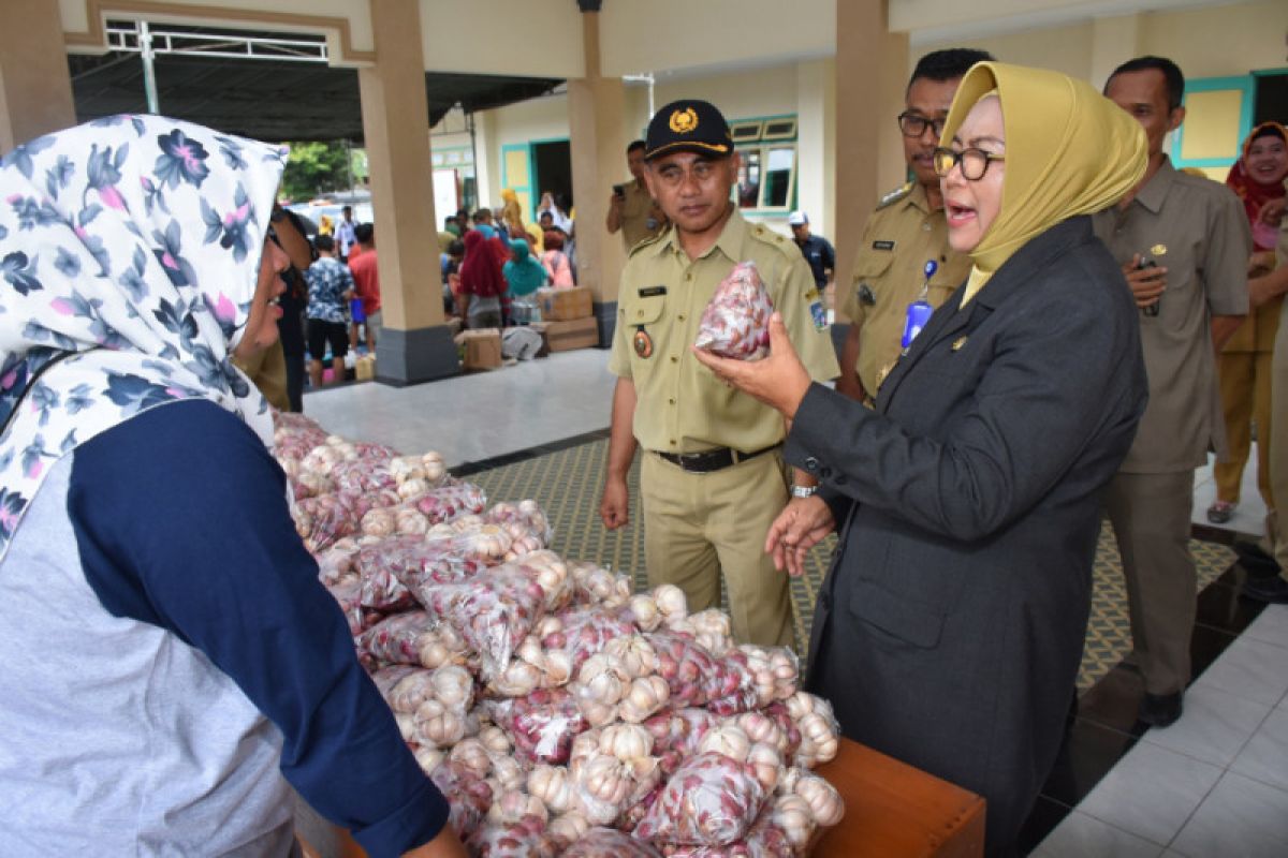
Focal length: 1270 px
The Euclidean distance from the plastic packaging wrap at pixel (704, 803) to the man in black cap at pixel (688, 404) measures 1.3 metres.
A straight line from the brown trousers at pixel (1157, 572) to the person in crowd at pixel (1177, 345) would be 0.5 metres long.
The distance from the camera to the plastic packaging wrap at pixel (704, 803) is 1.8 metres.
